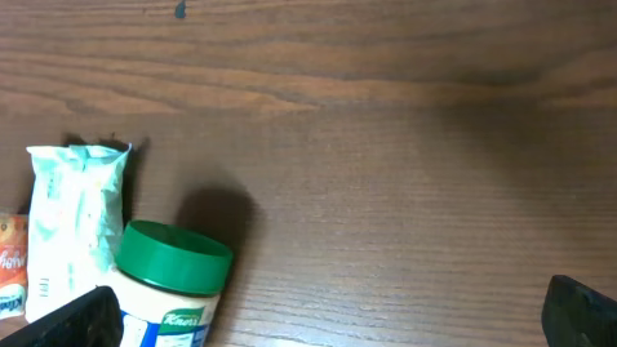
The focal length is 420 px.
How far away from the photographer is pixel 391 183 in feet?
0.882

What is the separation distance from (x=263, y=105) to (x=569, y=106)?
19.8cm

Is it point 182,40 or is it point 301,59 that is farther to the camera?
point 182,40

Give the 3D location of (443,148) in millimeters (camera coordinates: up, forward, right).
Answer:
(16, 264, 86)

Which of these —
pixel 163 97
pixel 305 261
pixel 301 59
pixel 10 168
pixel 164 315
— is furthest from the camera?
pixel 10 168

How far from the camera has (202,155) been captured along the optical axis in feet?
1.000

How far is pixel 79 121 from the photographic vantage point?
33.6 centimetres

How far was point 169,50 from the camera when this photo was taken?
1.065 ft

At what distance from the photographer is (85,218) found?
28.6 cm

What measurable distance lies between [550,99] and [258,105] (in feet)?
0.628

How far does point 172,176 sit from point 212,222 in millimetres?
47

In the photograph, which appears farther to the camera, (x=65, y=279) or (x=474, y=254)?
(x=65, y=279)

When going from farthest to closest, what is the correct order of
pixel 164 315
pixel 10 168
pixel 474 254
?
pixel 10 168 → pixel 474 254 → pixel 164 315

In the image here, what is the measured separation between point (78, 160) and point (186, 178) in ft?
0.255

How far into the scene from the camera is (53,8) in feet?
1.183

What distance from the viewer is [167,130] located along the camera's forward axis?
315 mm

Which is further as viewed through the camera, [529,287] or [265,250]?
[265,250]

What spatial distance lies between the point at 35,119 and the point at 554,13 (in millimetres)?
394

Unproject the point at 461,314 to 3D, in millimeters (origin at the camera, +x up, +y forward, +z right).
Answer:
(-84, 248, 92)

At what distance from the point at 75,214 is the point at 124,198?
0.035m

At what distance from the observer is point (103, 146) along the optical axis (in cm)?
32.6

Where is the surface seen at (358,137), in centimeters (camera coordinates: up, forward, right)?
(2.4, 27.9, 3.3)

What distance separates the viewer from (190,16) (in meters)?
0.325
